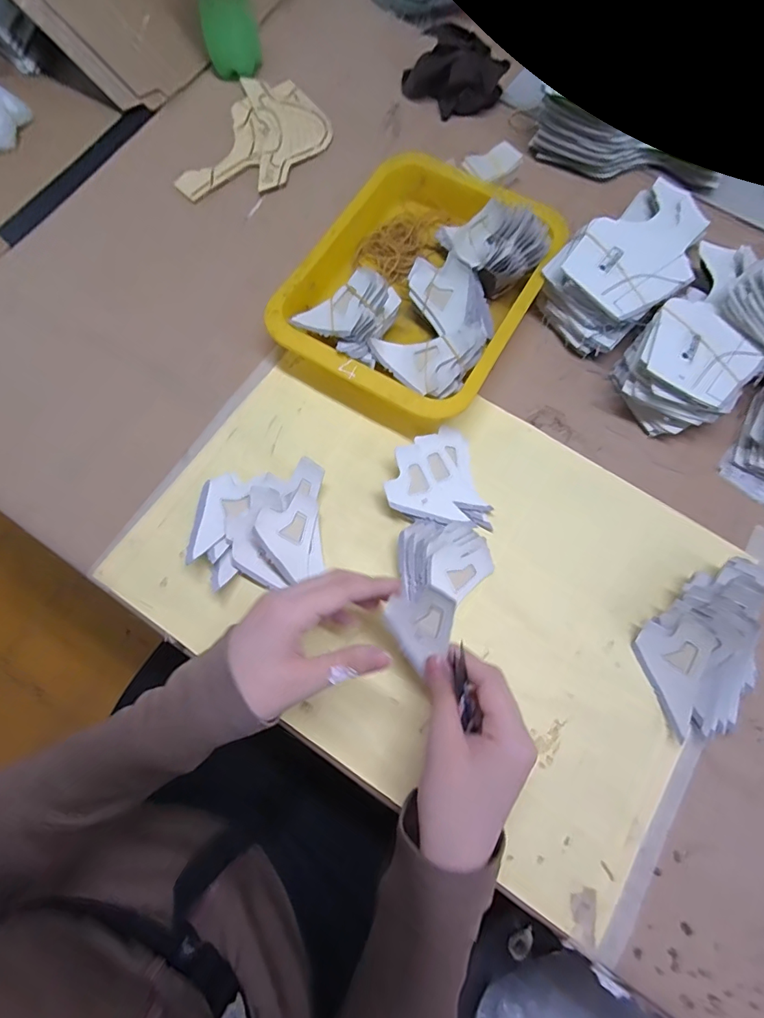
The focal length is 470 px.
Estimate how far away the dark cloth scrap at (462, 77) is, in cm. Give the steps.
Edges: (420, 55), (499, 99)
Real size ~ 10.1 cm
Size in pixels = sqrt((499 - 420)**2 + (99 - 55)**2) = 90 px
Depth = focal length * real size / size in pixels = 470 * 10.1 / 90 = 52.7 cm
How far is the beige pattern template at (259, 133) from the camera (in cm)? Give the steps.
Edges: (269, 84), (193, 202)
Real size ~ 15.2 cm
Size in pixels = sqrt((269 - 193)**2 + (202 - 84)**2) = 140 px
Depth = focal length * real size / size in pixels = 470 * 15.2 / 140 = 51.0 cm
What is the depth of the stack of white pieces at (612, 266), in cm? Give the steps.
Edges: (550, 327), (696, 204)
Real size ~ 18.2 cm
Size in pixels = sqrt((696 - 550)**2 + (327 - 204)**2) = 191 px
Depth = focal length * real size / size in pixels = 470 * 18.2 / 191 = 44.8 cm
